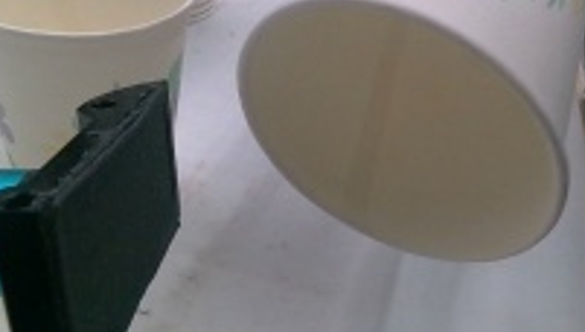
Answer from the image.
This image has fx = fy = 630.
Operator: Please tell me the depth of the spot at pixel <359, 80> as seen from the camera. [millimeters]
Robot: 99 millimeters
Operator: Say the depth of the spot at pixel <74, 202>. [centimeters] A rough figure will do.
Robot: 7 centimeters
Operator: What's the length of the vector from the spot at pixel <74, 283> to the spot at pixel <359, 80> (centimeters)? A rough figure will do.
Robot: 5 centimeters
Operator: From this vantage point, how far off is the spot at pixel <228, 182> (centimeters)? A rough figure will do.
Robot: 26 centimeters
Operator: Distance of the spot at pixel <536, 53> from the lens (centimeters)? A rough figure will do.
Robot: 10 centimeters
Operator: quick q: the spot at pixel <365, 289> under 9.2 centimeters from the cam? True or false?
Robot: False
